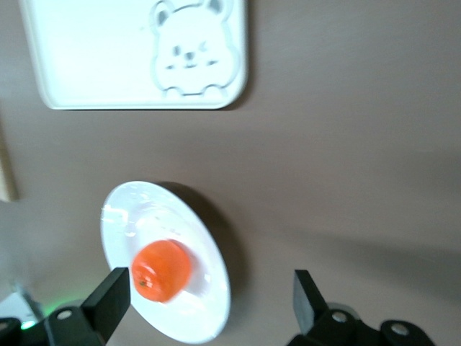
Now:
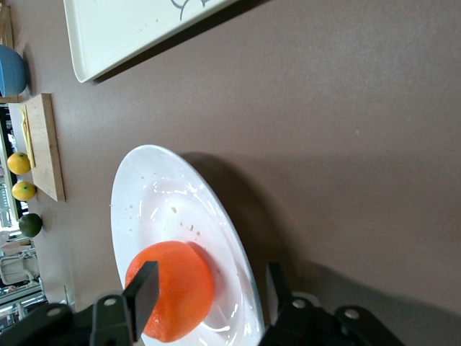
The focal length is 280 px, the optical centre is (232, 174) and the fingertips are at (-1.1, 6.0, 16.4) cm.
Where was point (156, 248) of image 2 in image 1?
[152, 246]
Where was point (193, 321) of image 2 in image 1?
[180, 287]
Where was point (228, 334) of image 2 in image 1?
[204, 293]
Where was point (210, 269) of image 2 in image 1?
[187, 256]
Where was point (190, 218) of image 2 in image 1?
[170, 224]
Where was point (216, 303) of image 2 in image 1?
[193, 275]
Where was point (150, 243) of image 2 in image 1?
[139, 241]
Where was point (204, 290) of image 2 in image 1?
[185, 268]
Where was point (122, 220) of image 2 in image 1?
[111, 226]
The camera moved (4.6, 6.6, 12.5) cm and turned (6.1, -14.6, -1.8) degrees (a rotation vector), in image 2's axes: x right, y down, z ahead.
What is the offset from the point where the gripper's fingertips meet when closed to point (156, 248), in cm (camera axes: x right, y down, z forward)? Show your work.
Match in image 1: (152, 246)
Lens distortion: small
Corrected for the turn = (152, 246) rotated by (-6.1, 14.6, 1.8) degrees = (221, 274)
Disparity in x = 221 − 156 = 65 px
Pixels from centre = 221 − 232 = -11 px
Depth = (focal length × move right − pixels from centre × move ahead) ÷ disparity = (280 × 4.6 − (-11) × 12.5) ÷ 65 = (1288 − (-137.5)) ÷ 65 = 1425.5 ÷ 65 = 21.9 cm
Right of the camera = (x − centre x) × depth ÷ focal length = (156 − 232) × 21.9 ÷ 280 = -5.9 cm
Down from the camera = (y − centre y) × depth ÷ focal length = (248 − 174) × 21.9 ÷ 280 = 5.8 cm
Offset = (right, down, depth) − fingertips = (-5.9, 5.8, 21.9) − (-1.1, 6.0, 16.4) = (-4.8, -0.2, 5.5) cm
Would the fingertips close on that exact spot? no
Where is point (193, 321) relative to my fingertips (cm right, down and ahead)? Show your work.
Match in image 1: (180, 287)
Lens distortion: small
Corrected for the turn = (180, 287) rotated by (-6.1, 14.6, 1.8) degrees = (247, 321)
Disparity in x = 247 − 193 = 54 px
Pixels from centre = 247 − 232 = 15 px
Depth = (focal length × move right − pixels from centre × move ahead) ÷ disparity = (280 × 4.6 − 15 × 12.5) ÷ 54 = (1288 − 187.5) ÷ 54 = 1100.5 ÷ 54 = 20.4 cm
Right of the camera = (x − centre x) × depth ÷ focal length = (193 − 232) × 20.4 ÷ 280 = -2.8 cm
Down from the camera = (y − centre y) × depth ÷ focal length = (321 − 174) × 20.4 ÷ 280 = 10.7 cm
Offset = (right, down, depth) − fingertips = (-2.8, 10.7, 20.4) − (-1.1, 6.0, 16.4) = (-1.7, 4.7, 4.0) cm
Would the fingertips close on that exact spot? no
